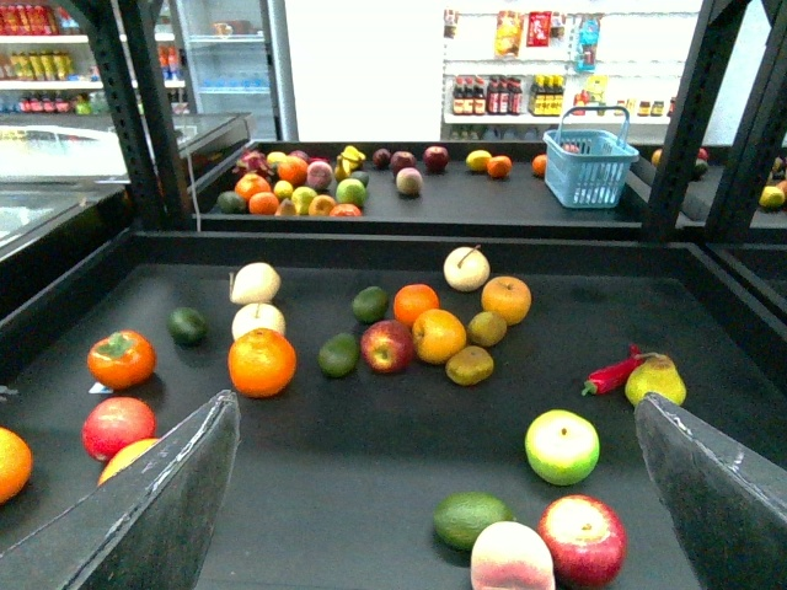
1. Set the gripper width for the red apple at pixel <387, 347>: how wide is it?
approx. 8 centimeters
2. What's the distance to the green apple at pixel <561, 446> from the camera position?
approx. 56 centimeters
